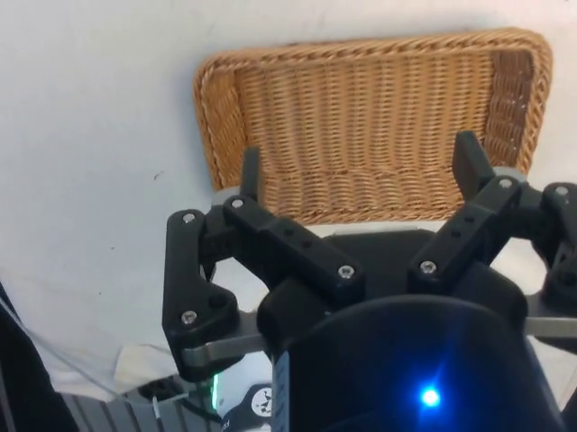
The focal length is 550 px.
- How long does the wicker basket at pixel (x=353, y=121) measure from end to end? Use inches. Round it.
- 12 inches
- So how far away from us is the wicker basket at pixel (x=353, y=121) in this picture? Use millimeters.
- 536 millimeters
